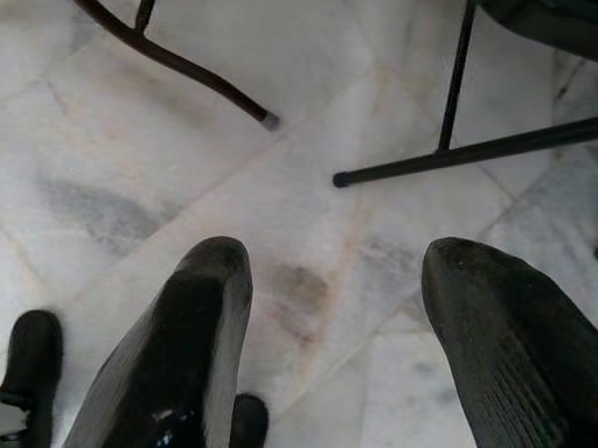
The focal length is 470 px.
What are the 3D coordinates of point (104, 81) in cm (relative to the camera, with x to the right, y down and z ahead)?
(-30.7, -22.5, 72.3)

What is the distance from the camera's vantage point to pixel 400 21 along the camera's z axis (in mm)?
810

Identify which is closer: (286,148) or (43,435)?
(43,435)

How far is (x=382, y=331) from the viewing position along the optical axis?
684 millimetres

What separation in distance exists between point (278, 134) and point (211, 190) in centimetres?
13.6

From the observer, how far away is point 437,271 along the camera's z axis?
9.4 centimetres

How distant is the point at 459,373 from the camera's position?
87mm

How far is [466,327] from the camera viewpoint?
0.268ft

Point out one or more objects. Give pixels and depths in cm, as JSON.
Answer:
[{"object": "marble floor", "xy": [131, 177], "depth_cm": 69.3}]

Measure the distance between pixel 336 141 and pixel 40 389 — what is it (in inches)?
21.38

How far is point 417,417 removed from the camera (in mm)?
666

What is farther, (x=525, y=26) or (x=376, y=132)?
(x=376, y=132)

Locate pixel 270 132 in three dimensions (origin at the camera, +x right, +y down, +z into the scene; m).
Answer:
(-0.045, -0.141, 0.730)

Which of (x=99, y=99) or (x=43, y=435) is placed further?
(x=99, y=99)

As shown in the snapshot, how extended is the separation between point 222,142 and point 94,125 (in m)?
0.200

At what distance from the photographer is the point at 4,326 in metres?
0.634

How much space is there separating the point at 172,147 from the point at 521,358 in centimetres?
69.5

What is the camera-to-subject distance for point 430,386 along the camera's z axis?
0.676m
